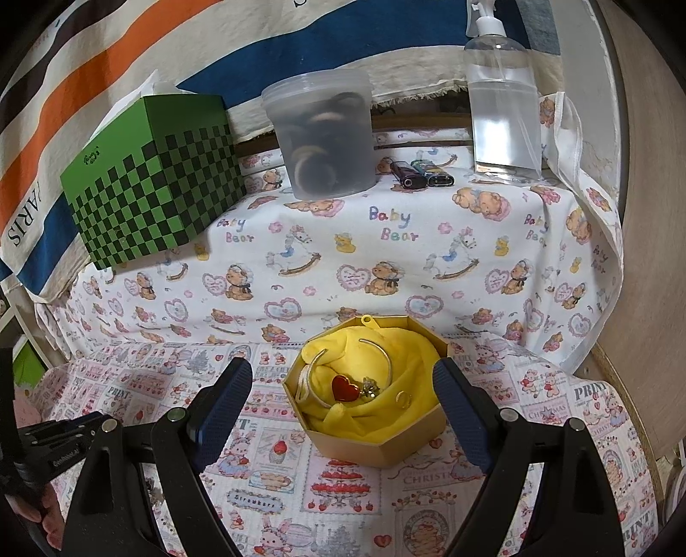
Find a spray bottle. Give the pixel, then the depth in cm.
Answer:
(502, 94), 15.7 cm

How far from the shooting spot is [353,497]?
0.14m

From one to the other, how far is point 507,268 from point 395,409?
0.515 feet

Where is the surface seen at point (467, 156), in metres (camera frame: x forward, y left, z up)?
(0.244, -0.139, 0.149)

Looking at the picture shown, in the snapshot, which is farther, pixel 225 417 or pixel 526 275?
pixel 526 275

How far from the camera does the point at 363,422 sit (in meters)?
0.17

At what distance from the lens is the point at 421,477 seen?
13.8 centimetres

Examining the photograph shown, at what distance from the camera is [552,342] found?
0.25 metres

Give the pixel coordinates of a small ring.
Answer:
(404, 399)

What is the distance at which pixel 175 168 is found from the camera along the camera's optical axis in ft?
0.54

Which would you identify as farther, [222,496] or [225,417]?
[222,496]

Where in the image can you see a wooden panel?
(643,257)

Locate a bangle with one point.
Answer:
[377,347]

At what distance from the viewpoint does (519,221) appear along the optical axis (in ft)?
0.58

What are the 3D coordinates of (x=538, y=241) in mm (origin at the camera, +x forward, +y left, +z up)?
(186, -175, 42)

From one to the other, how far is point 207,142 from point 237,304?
166 mm

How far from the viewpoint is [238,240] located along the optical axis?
211 mm

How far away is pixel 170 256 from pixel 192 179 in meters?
0.08

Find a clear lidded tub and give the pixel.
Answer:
[322, 137]

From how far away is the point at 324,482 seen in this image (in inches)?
5.82

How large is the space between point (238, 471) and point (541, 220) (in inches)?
12.74

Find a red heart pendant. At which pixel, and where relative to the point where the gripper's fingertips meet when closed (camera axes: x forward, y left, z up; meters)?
(345, 388), offset (0.067, -0.001, -0.041)

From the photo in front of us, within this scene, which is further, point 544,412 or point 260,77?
point 260,77
